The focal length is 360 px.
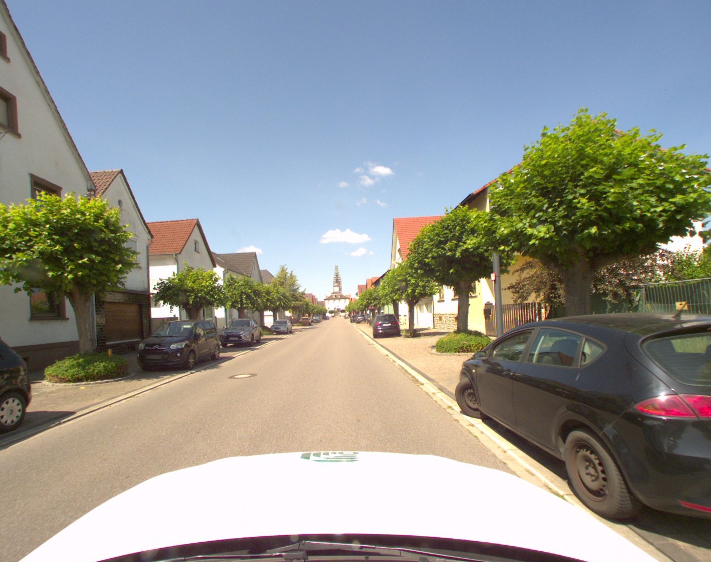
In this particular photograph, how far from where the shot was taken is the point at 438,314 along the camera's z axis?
28.3 m

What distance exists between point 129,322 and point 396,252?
112ft

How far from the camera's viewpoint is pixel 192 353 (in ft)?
37.6

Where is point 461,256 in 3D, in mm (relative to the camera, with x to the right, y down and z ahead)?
(3484, -774, 12564)

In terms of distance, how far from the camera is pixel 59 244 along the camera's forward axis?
840 cm

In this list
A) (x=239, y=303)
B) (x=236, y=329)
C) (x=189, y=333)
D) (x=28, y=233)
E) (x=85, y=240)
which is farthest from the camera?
(x=239, y=303)

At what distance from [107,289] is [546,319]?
1258cm

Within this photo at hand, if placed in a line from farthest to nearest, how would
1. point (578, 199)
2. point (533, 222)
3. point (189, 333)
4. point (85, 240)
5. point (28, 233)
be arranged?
point (189, 333), point (85, 240), point (28, 233), point (533, 222), point (578, 199)

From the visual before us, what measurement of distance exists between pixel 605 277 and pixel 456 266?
469cm

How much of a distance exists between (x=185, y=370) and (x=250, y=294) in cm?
1354

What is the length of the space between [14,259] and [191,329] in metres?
5.11

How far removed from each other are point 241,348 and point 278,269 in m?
27.3

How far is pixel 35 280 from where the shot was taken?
835 cm

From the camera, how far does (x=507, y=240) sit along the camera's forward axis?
7396 millimetres

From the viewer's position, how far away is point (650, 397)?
2.45 m

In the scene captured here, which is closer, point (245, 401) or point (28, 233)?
point (245, 401)

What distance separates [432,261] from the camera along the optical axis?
491 inches

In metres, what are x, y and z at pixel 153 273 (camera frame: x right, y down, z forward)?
(-13.42, -0.46, 22.71)

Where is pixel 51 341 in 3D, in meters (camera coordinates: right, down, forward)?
(-11.01, 2.14, 11.88)

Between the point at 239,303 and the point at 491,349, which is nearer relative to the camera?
the point at 491,349

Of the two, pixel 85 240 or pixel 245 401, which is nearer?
pixel 245 401

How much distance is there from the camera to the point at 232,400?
21.2 feet

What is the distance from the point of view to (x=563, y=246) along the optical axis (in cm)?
595
